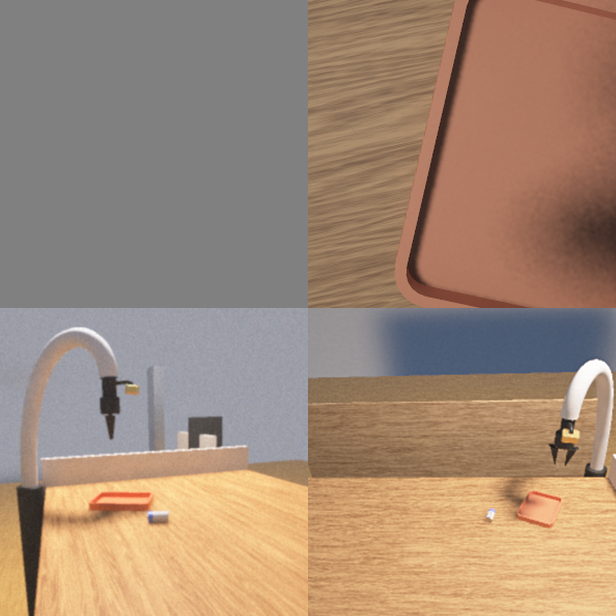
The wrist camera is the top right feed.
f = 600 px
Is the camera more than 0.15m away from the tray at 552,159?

Yes.

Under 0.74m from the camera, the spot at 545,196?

Yes.

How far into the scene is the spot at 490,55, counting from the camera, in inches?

12.4

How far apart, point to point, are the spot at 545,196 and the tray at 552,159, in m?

0.020

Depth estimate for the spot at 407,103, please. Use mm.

318

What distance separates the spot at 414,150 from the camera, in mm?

321

